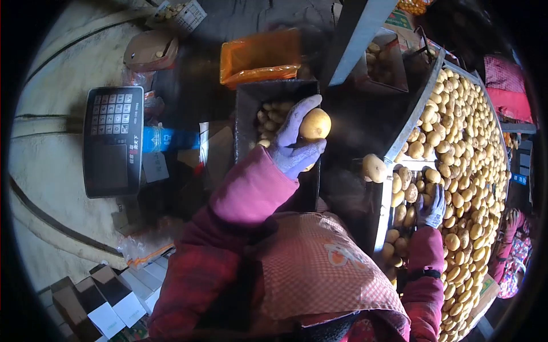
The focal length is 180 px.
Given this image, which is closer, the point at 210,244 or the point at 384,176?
the point at 210,244

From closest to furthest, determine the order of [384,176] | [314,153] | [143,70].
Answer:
[314,153]
[384,176]
[143,70]

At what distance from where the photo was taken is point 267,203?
0.241 m

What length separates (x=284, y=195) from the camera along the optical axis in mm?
247

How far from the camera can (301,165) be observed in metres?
0.230

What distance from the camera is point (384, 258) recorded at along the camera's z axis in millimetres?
359

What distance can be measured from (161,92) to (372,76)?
1899mm

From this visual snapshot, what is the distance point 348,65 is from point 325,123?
27.1cm

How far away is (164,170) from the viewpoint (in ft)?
4.519

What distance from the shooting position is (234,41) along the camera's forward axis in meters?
0.540

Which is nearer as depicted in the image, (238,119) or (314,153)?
(314,153)

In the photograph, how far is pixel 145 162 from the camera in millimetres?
1183

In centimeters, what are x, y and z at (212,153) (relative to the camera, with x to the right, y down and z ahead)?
(-28.8, -9.5, 73.9)

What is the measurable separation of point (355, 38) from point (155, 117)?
1873mm

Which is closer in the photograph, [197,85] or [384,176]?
[384,176]

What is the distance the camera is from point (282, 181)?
0.761 feet

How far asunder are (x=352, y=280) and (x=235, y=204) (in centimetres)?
17.8

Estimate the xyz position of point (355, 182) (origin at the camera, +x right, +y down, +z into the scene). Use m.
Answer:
(0.238, 0.024, 0.498)

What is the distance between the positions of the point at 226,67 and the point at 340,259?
0.716 metres

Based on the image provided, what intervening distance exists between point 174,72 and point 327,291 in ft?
6.634

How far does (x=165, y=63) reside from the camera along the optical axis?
4.064 feet

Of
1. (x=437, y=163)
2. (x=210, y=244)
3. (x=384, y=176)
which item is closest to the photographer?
(x=210, y=244)

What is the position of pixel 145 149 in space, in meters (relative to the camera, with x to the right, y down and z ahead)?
(-0.352, -0.067, 0.368)
